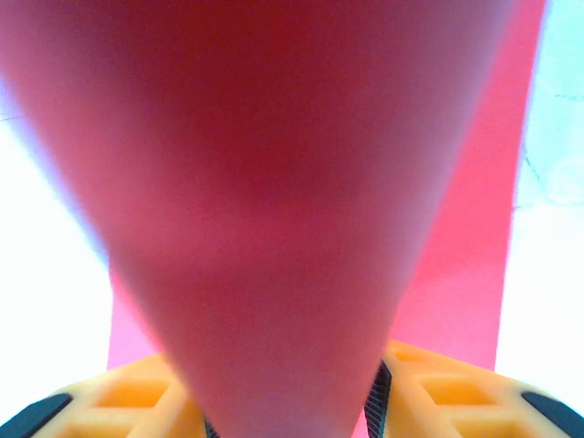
Distance from the paper at (463, 265) to the spot at pixel (28, 201)?

About 5.2 inches.

Distance from the spot at pixel (113, 400) to the spot at pixel (31, 224)?

About 3.1 inches.

Distance from the spot at pixel (547, 104) to the spot at pixel (386, 410)?

About 3.2 inches.

